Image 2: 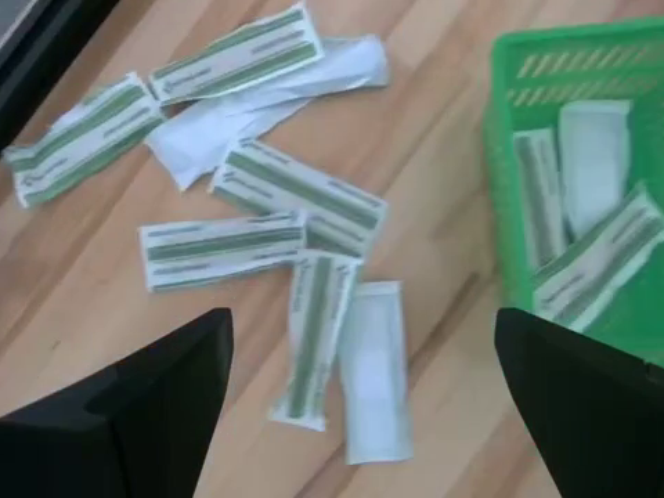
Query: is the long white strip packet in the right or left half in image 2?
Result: Left.
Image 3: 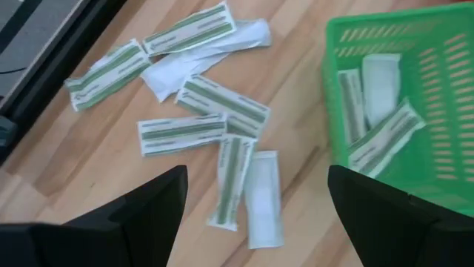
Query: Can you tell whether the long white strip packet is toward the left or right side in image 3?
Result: Left.
